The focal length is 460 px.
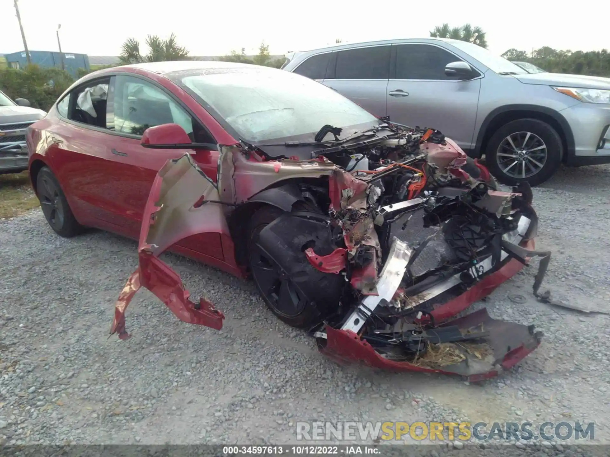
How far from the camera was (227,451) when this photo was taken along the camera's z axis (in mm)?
2117

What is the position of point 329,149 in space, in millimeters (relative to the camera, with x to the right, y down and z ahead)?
(164, -538, 3090)

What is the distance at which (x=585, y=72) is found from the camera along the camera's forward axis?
22.7 metres

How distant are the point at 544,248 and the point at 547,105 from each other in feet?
7.38

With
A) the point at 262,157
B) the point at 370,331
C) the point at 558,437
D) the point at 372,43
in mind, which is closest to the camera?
the point at 558,437

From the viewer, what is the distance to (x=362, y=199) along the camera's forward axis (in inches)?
102

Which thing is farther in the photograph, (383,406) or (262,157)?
(262,157)

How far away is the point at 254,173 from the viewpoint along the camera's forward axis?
283 centimetres

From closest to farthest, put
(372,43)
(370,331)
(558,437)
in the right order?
(558,437) → (370,331) → (372,43)

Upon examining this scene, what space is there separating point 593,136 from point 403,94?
2327mm

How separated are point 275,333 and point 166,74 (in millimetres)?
2148

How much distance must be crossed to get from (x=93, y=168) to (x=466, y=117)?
4.39m

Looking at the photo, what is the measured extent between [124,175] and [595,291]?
3617 millimetres

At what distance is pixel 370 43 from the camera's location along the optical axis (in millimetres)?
6676

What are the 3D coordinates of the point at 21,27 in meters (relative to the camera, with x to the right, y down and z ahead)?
(-13.72, -9.73, 22.11)

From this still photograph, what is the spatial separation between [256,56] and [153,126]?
863 inches

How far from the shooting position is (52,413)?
2.43 metres

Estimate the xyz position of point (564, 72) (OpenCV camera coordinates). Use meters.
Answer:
(12.77, -7.70, 22.47)

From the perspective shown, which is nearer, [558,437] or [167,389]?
[558,437]

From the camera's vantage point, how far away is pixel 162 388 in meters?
2.56

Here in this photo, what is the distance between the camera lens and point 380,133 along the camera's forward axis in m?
3.66

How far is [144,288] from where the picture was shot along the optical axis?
146 inches

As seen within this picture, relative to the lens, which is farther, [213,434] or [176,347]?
[176,347]
